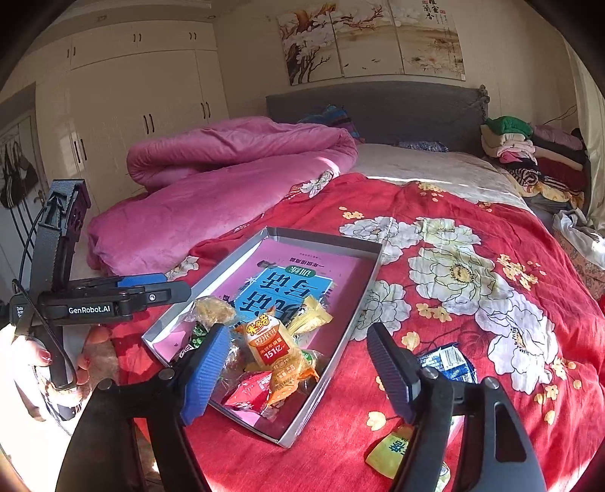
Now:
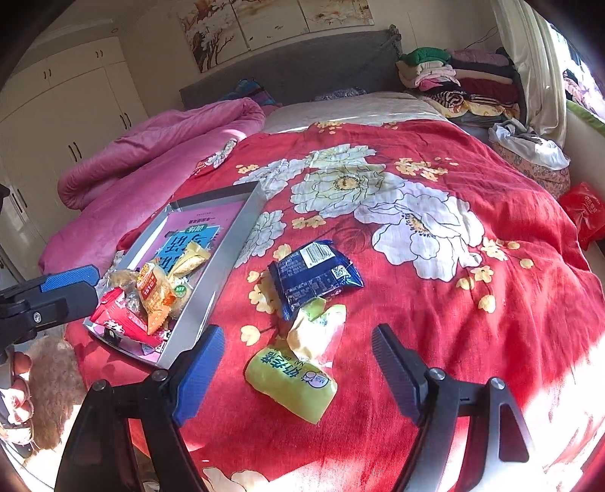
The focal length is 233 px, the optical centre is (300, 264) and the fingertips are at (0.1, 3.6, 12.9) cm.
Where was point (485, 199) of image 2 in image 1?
[565, 322]
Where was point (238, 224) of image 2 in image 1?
[365, 294]
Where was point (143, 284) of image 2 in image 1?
[261, 341]
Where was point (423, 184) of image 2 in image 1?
[524, 297]
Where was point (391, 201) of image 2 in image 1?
[503, 311]
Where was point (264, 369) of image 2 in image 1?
[393, 457]
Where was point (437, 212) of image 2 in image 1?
[533, 330]
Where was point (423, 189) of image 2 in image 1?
[525, 303]
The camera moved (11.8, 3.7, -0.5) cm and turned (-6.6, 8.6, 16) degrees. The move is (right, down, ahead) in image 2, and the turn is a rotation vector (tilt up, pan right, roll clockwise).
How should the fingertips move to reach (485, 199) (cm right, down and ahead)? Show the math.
Match in image 1: (565, 322)
Lens distortion: too large to triangulate
Depth ≈ 20.1 cm
Right of the camera ≈ 21.8 cm
Down from the camera ≈ -7.7 cm
From the fingertips = (right, down, depth) - fingertips = (21.8, -7.7, 20.1) - (0.1, 3.6, 12.9) = (21.7, -11.3, 7.2) cm
Is that point where the fingertips would close? no
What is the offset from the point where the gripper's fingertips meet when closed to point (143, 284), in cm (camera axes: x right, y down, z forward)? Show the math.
Match in image 1: (261, 341)
Lens distortion: too large to triangulate
Depth ≈ 20.7 cm
Right of the camera ≈ -16.7 cm
Down from the camera ≈ 2.1 cm
From the fingertips = (right, down, depth) - fingertips = (-16.7, 2.1, 20.7) - (0.1, 3.6, 12.9) = (-16.8, -1.5, 7.8) cm
Is that point where the fingertips would close? no
